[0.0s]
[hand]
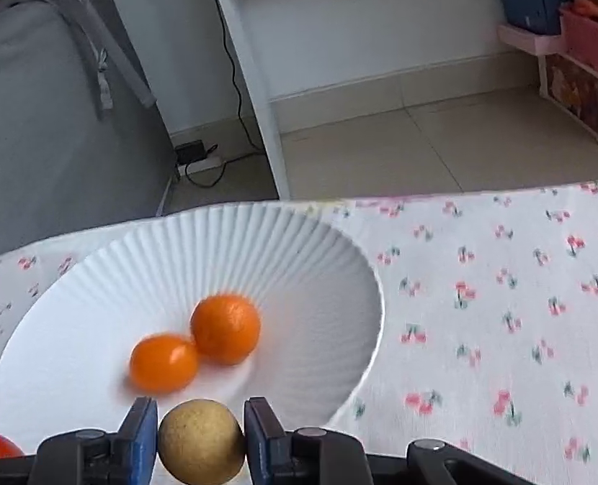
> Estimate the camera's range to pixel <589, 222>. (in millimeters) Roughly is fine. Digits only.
318
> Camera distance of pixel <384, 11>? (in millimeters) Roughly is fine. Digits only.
1184
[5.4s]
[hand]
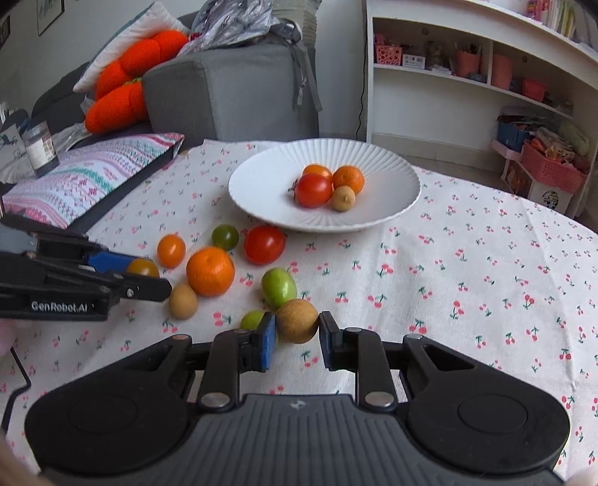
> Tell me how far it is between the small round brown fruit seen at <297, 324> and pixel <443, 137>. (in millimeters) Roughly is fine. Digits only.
1349
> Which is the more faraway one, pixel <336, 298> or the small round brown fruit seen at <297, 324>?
pixel <336, 298>
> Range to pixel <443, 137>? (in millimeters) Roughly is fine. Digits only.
1118
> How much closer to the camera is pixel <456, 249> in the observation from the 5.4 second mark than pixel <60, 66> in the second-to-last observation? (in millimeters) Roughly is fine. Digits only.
433
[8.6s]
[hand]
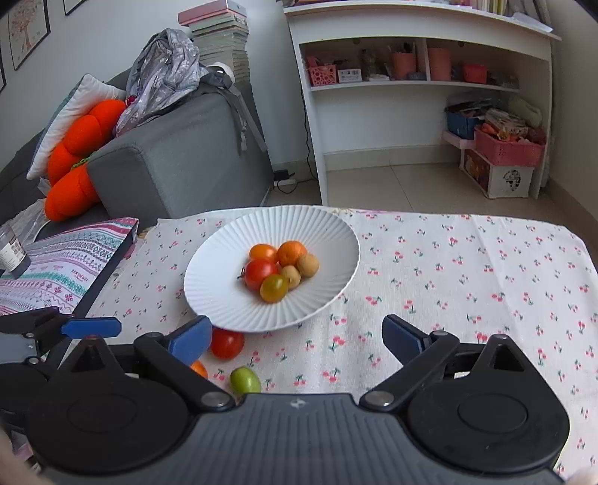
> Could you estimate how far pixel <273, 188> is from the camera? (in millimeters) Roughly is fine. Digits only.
1257
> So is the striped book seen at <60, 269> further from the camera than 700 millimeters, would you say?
no
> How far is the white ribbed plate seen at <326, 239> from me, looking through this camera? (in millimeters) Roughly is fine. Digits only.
345
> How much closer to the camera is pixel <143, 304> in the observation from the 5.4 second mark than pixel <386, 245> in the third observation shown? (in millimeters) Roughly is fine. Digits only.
129
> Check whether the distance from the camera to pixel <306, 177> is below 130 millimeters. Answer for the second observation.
no
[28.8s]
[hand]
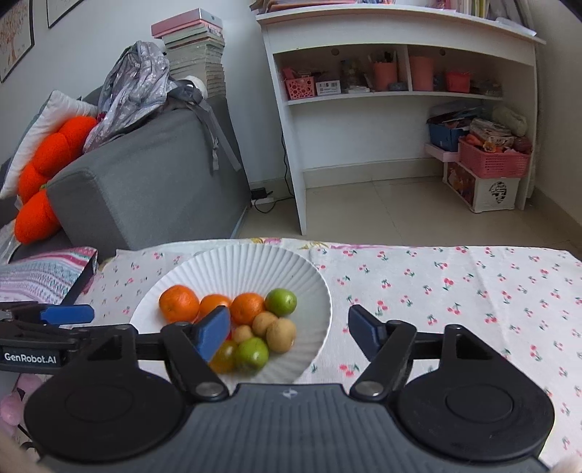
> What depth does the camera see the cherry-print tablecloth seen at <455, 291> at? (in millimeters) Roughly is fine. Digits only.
254
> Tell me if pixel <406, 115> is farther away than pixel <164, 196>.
yes
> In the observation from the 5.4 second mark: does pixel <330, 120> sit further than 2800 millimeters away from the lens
no
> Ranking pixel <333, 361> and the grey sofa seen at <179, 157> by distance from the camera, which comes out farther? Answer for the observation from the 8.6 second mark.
grey sofa seen at <179, 157>
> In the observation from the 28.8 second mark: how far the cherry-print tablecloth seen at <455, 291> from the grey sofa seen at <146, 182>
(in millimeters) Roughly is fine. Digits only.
555
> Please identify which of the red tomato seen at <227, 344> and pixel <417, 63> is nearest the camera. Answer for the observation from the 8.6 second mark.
red tomato seen at <227, 344>
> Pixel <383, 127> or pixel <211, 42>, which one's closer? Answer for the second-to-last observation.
pixel <211, 42>
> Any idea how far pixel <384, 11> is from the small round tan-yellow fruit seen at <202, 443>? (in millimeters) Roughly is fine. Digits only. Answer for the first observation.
1237
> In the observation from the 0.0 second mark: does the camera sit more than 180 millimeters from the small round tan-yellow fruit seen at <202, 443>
no
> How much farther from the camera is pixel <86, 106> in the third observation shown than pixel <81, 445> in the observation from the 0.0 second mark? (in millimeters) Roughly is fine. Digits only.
472
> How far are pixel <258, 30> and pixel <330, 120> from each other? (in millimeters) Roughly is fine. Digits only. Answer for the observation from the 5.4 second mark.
682
